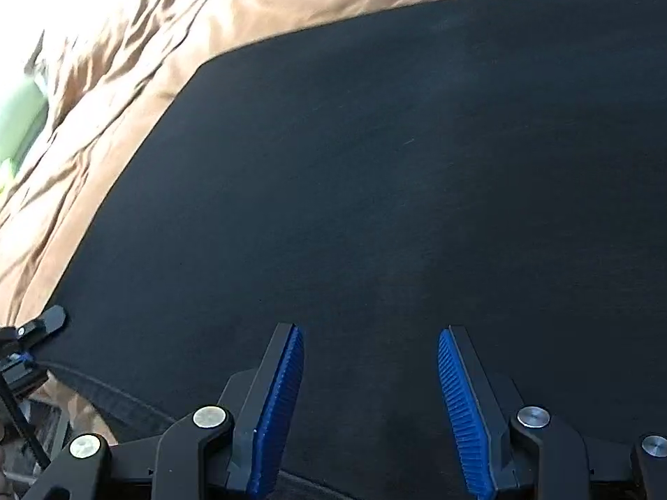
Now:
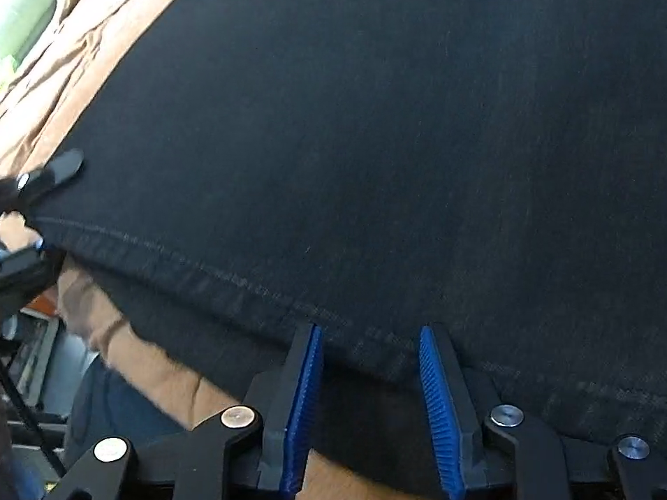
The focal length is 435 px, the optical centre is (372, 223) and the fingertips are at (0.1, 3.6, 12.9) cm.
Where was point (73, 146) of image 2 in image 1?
[65, 292]
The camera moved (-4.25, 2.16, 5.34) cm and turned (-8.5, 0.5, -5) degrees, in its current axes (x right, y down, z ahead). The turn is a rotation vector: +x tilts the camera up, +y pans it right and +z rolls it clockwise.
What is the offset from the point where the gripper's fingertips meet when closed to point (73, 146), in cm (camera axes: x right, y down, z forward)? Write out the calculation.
Match in image 1: (65, 292)
Lens distortion: too large to triangulate
Depth by eye ≈ 22.9 cm
Right of the camera ≈ -19.3 cm
Down from the camera ≈ -5.0 cm
From the fingertips = (right, down, depth) - fingertips = (-19.3, -5.0, 22.9) - (0.1, 3.6, 12.9) = (-19.4, -8.6, 10.0) cm
Between the fingers? no
